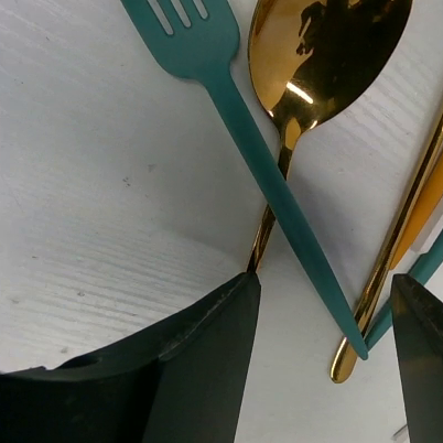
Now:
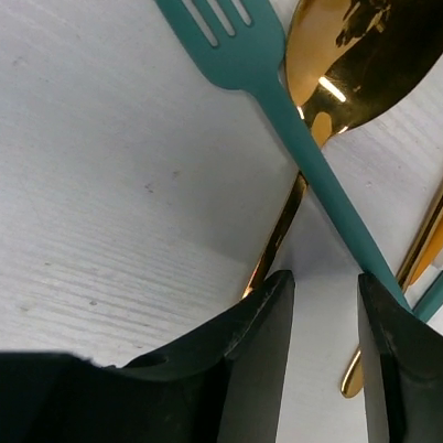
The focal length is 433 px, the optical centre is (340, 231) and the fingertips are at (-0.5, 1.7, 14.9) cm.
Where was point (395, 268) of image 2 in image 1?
[374, 253]
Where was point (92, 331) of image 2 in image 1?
[81, 321]
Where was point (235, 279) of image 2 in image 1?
[217, 267]
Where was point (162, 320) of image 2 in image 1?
[148, 309]
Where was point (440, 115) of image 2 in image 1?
[406, 101]
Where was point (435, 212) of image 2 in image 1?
[410, 196]
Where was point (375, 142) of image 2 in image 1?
[344, 131]
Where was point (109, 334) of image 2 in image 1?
[98, 324]
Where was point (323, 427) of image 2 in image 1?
[316, 412]
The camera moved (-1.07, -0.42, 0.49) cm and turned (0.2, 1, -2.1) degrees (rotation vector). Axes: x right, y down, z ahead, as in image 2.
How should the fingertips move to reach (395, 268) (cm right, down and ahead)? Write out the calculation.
Same point in image 1: (374, 253)
Lens distortion: small
Corrected for the turn = (374, 253) rotated by (-0.2, -1, 2.1) degrees = (366, 256)
Shift in x = 366 - 395 = -29 px
Pixels from centre = 366 - 340 = 26 px
Depth = (focal length * move right - pixels from centre * move ahead) / shift = (433 * (-1.07) - 26 * 0.49) / (-29) = (-463.31 - 12.74) / (-29) = -476.05 / (-29) = 16.4 cm
Right of the camera = (x - centre x) * depth / focal length = (395 - 340) * 16.4 / 433 = 2.1 cm
Down from the camera = (y - centre y) * depth / focal length = (268 - 231) * 16.4 / 433 = 1.4 cm
From the fingertips = (right, down, depth) - fingertips = (2.1, 1.4, 16.4) - (-0.5, 1.7, 14.9) = (2.6, -0.3, 1.5) cm
Is that point where the fingertips would close? maybe
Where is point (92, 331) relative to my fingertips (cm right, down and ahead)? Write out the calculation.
Same point in image 1: (81, 321)
Lens distortion: small
Corrected for the turn = (81, 321) rotated by (-0.2, -1, 2.1) degrees = (67, 314)
Shift in x = 67 - 92 = -25 px
Pixels from centre = 67 - 340 = -273 px
Depth = (focal length * move right - pixels from centre * move ahead) / shift = (433 * (-1.07) - (-273) * 0.49) / (-25) = (-463.31 - (-133.77)) / (-25) = -329.54 / (-25) = 13.2 cm
Right of the camera = (x - centre x) * depth / focal length = (92 - 340) * 13.2 / 433 = -7.6 cm
Down from the camera = (y - centre y) * depth / focal length = (331 - 231) * 13.2 / 433 = 3.0 cm
From the fingertips = (right, down, depth) - fingertips = (-7.6, 3.0, 13.2) - (-0.5, 1.7, 14.9) = (-7.1, 1.3, -1.7) cm
Is that point where the fingertips would close? no
